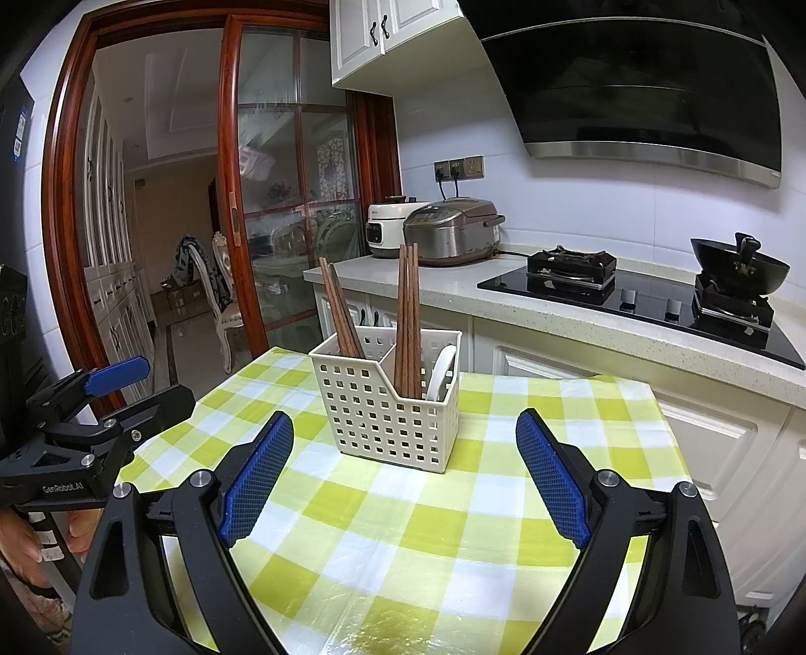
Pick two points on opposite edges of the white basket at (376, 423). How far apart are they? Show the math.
True size ≈ 16.1 cm
Edges: (381, 460), (385, 327)
Apparent size = √((385 − 381)² + (460 − 327)²) = 133 px
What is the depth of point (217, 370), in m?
2.27
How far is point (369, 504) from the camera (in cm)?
30.1
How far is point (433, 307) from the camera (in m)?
0.77
